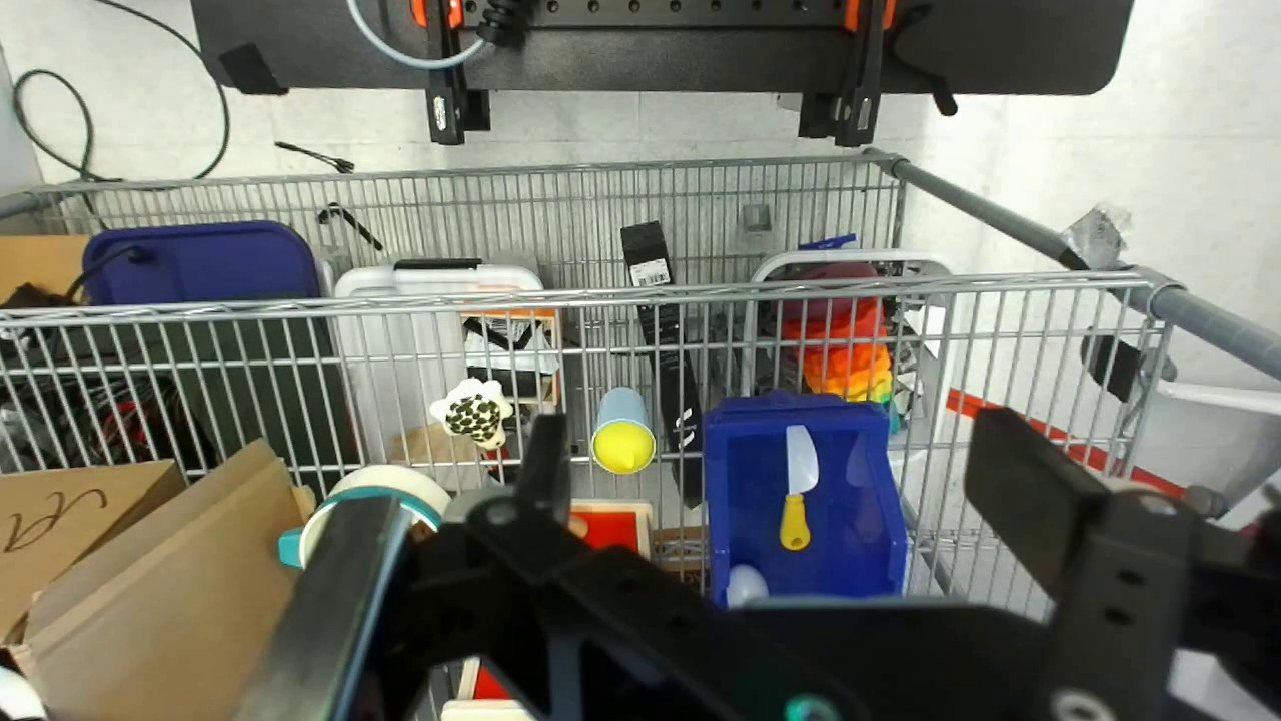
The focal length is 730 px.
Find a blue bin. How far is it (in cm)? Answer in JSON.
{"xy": [852, 562], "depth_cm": 60.0}
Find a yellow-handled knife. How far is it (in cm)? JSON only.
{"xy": [803, 457], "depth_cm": 62.4}
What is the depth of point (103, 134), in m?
1.198
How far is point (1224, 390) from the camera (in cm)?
139.7
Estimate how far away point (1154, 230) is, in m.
1.320
